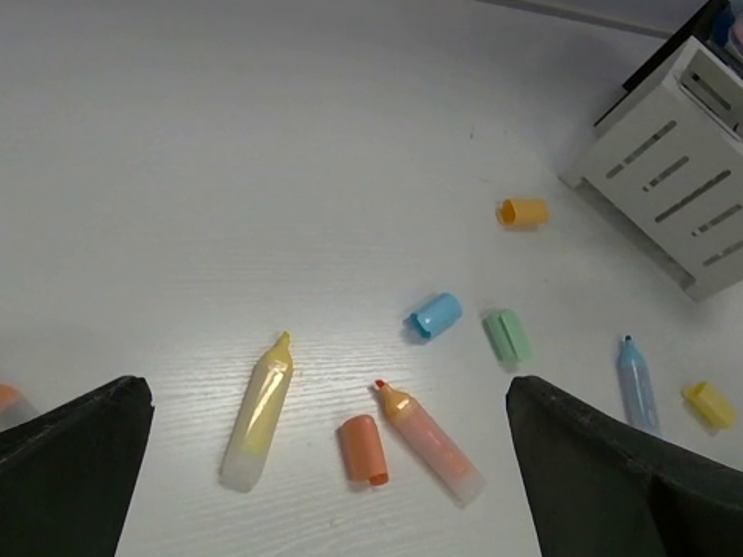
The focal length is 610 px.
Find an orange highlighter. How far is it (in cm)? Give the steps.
Position in the image: (410, 420)
Opposite edges: (378, 381), (476, 496)
Size in the image = √((476 − 378)² + (496 − 381)²) = 151 px
Real size ≈ 10.2 cm
Distance from the camera = focal length × real size / size in the image = 610 × 10.2 / 151 = 41.2 cm
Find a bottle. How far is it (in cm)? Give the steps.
Position in the image: (245, 458)
Opposite edges: (235, 490), (284, 333)
Size in the image = √((284 − 235)² + (490 − 333)²) = 164 px
Real size ≈ 10.4 cm
Distance from the camera = focal length × real size / size in the image = 610 × 10.4 / 164 = 38.7 cm
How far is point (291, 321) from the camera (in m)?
0.41
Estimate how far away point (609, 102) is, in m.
0.68
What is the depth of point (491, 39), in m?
0.64
